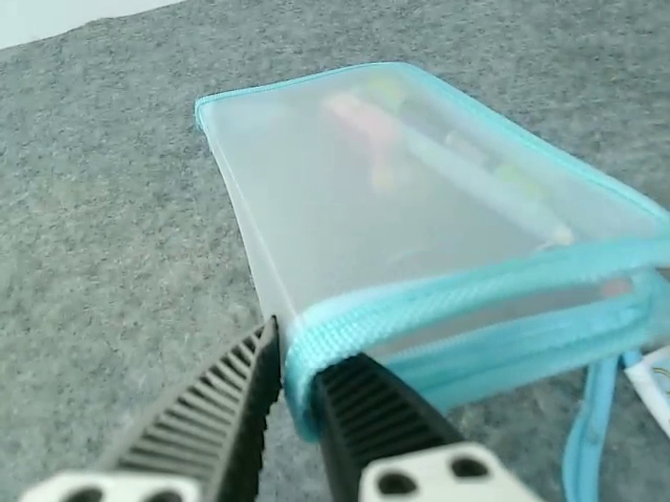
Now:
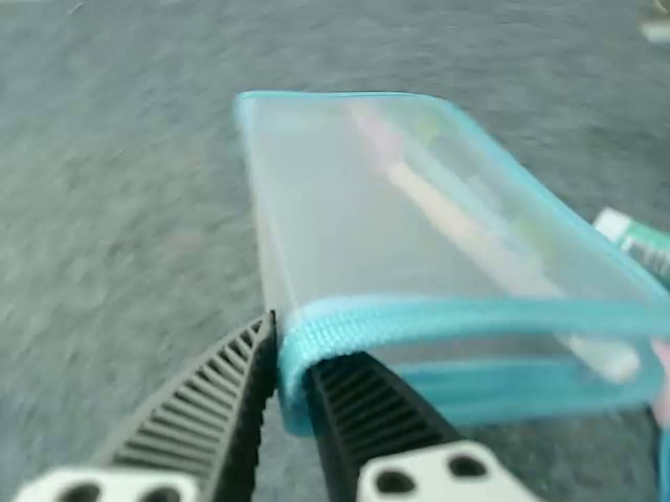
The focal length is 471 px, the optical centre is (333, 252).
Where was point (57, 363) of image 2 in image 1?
out of view
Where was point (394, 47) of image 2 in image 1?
[245, 43]
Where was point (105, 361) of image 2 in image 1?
[4, 436]
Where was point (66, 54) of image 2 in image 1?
out of view
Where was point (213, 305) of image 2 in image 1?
[104, 349]
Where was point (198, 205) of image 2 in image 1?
[73, 251]
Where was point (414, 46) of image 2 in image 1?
[264, 37]
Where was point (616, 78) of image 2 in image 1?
[460, 23]
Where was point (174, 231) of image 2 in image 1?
[52, 284]
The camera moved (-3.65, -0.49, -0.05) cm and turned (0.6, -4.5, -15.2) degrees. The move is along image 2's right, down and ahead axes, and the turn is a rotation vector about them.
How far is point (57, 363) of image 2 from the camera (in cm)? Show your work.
Same point in image 1: out of view, so can't triangulate
Depth by eye ~ 20.1 cm
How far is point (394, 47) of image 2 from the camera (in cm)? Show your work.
Same point in image 1: (245, 43)
Lens distortion: small
With the camera's turn undone = (245, 43) rotated by (-0.6, 4.5, 15.2) degrees = (339, 40)
Disparity in x = 339 - 394 = -55 px
Pixels from centre = 339 - 333 = 6 px
Depth = (focal length * move right - pixels from centre * move ahead) / disparity = (471 * (-3.65) - 6 * (-0.05)) / (-55) = (-1719.15 - (-0.3)) / (-55) = -1718.85 / (-55) = 31.3 cm
